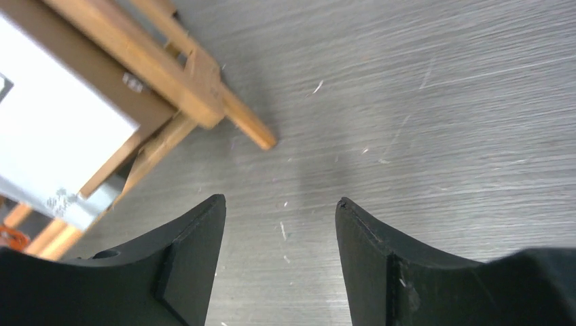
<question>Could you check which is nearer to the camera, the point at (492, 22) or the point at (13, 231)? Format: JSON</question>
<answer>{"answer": "point at (492, 22)"}</answer>
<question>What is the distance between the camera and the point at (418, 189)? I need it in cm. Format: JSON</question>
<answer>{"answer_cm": 24.2}</answer>
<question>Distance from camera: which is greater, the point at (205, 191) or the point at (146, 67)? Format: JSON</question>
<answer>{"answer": "point at (205, 191)"}</answer>
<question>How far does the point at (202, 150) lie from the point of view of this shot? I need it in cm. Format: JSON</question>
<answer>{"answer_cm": 30.5}</answer>
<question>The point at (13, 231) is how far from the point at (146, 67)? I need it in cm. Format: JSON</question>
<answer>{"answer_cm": 32.1}</answer>
